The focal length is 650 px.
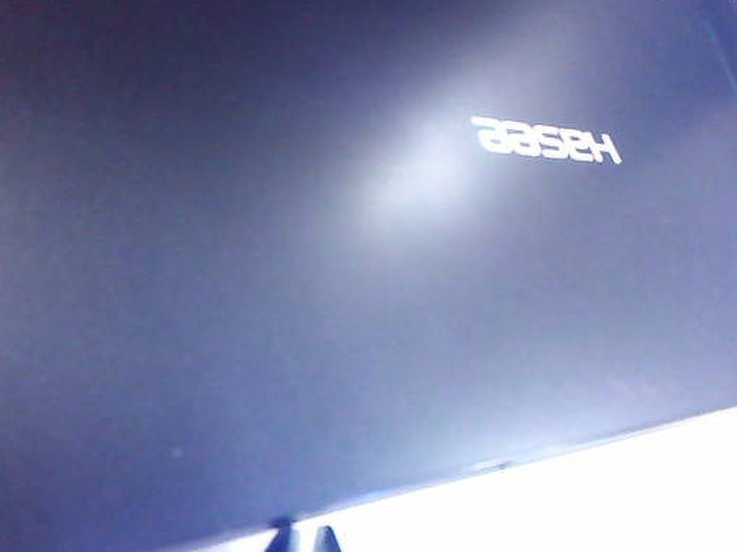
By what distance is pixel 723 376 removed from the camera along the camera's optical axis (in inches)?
5.92

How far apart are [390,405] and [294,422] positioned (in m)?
0.017

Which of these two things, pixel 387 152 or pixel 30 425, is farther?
pixel 387 152

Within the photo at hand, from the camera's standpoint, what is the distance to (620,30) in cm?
21.1

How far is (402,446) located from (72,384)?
0.162 feet

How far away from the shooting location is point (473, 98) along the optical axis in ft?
0.512

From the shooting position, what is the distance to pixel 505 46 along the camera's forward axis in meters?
0.174

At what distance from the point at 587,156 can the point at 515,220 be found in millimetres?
39

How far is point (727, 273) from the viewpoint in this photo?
17.2 centimetres

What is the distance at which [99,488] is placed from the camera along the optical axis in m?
0.082

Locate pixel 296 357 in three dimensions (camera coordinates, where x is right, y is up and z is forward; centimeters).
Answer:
(-1.1, -1.3, 10.3)

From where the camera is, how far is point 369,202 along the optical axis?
0.125 m

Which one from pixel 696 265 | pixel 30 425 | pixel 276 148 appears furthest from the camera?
pixel 696 265

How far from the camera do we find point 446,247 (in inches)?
5.07

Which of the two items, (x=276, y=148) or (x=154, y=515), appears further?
(x=276, y=148)

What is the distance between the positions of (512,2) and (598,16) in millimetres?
39

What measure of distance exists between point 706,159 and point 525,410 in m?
0.122

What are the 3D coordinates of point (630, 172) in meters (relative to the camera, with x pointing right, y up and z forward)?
(0.069, 0.027, 0.173)

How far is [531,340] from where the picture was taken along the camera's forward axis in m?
0.127

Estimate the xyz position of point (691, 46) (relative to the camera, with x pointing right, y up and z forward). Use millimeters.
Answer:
(115, 81, 231)

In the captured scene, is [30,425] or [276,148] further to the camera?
[276,148]

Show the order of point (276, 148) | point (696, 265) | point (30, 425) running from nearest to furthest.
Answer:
point (30, 425) < point (276, 148) < point (696, 265)
